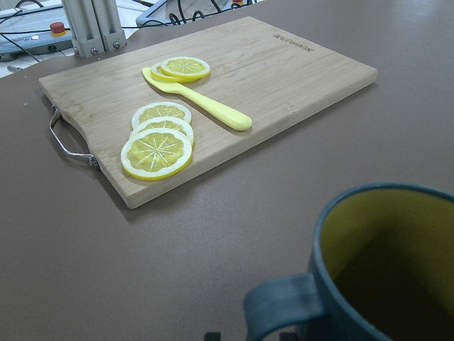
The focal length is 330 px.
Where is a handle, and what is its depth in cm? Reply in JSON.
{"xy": [279, 303], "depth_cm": 11.8}
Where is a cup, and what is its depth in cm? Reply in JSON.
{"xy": [379, 280], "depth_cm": 16.7}
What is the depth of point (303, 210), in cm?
26.0
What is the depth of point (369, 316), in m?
0.181
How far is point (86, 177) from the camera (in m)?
0.290
